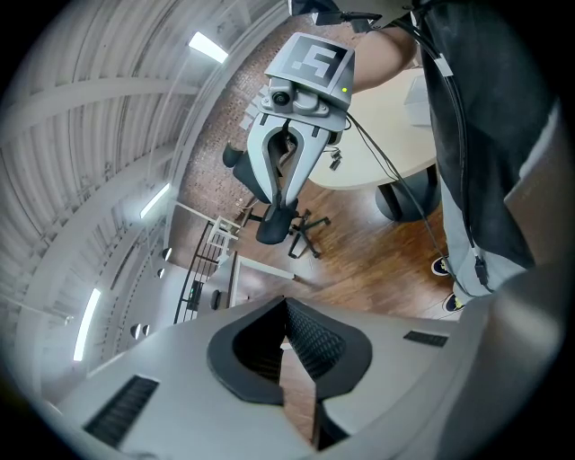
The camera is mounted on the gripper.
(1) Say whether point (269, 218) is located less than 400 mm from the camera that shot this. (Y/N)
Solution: N.
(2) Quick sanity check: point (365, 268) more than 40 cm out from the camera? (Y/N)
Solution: Y.
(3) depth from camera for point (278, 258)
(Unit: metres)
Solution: About 1.899 m.
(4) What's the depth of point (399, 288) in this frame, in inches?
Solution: About 26.5 in.
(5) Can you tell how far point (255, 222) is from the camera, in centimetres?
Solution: About 337.2 cm.
